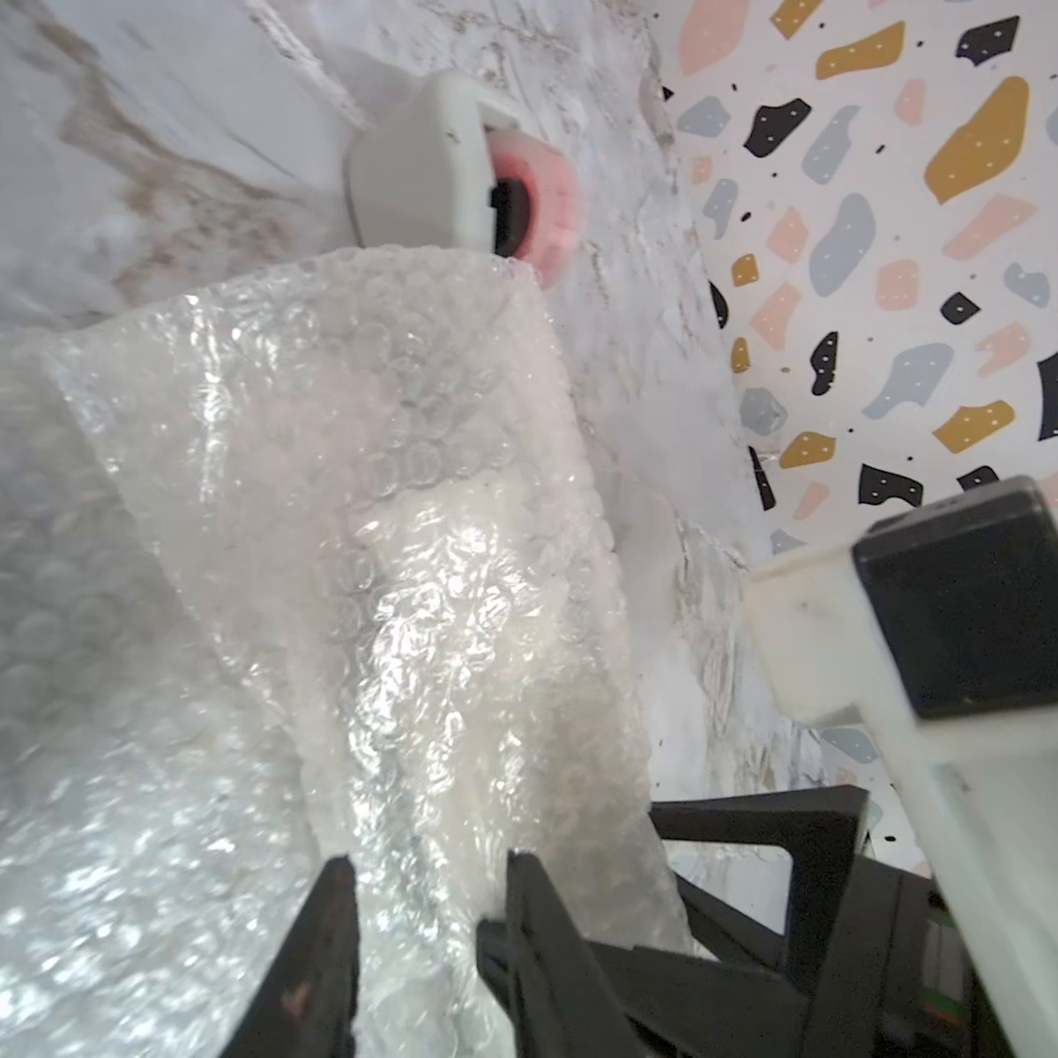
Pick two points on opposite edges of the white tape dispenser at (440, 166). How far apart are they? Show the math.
True size: about 8.2 cm
Endpoints: (351, 147), (580, 196)
Size in the image = sqrt((580 - 351)^2 + (196 - 147)^2) = 234 px
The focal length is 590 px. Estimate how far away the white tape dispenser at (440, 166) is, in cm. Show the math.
Distance = focal length * true size / size in the image = 590 * 8.2 / 234 = 20.7 cm
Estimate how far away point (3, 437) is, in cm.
13.3
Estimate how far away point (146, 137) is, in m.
0.165
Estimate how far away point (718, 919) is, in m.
0.175
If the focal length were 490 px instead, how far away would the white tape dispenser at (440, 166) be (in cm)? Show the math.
Distance = focal length * true size / size in the image = 490 * 8.2 / 234 = 17.2 cm
